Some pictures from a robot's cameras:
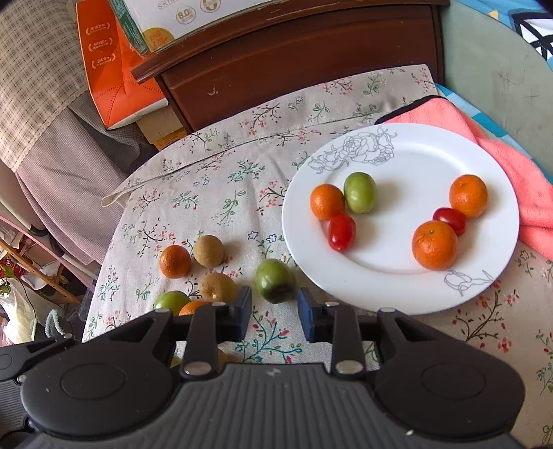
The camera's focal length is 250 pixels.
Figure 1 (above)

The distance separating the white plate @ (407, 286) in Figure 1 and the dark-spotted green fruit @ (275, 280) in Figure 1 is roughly 3.3 inches.
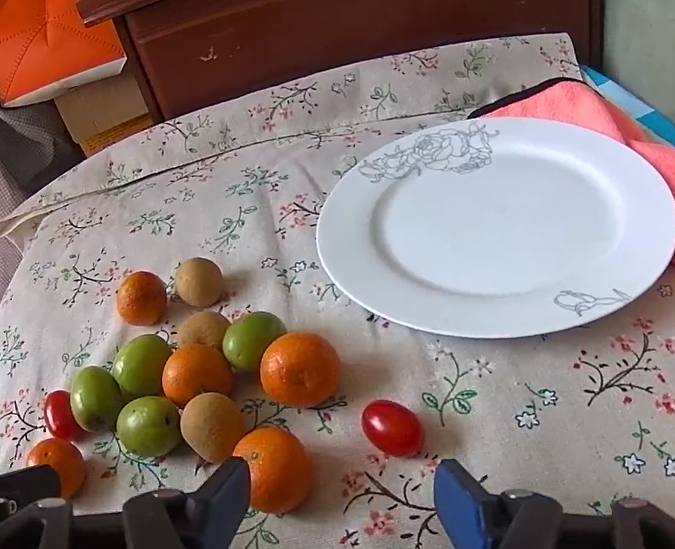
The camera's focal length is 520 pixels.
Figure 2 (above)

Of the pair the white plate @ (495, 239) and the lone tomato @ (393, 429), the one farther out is the white plate.
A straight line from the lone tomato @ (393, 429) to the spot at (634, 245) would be 6.0 inches long.
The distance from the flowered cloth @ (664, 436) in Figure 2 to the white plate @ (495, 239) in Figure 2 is 5.3 inches.
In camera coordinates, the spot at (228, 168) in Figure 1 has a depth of 12.6 inches.
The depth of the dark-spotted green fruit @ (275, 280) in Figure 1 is 6.0 inches.
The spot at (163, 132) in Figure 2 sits 17.5 inches from the camera.
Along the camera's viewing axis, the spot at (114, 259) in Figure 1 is 11.4 inches out.
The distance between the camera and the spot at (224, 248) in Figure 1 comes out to 9.2 inches.
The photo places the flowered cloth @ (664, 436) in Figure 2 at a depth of 6.9 inches.
